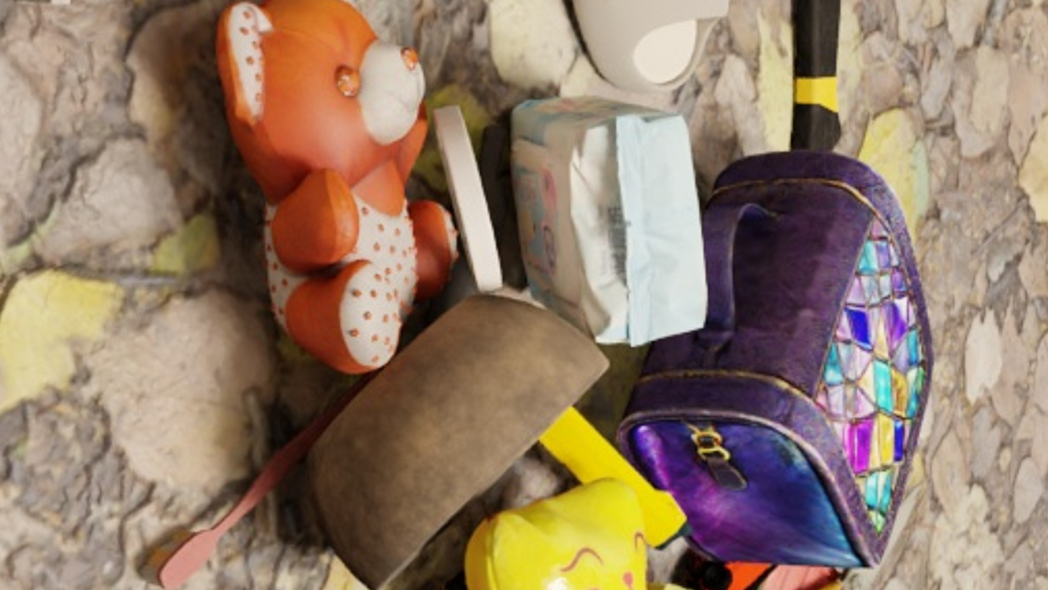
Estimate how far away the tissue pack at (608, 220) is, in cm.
98.9
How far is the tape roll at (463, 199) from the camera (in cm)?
94.2
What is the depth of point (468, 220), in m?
0.990
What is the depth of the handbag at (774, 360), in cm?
112.6
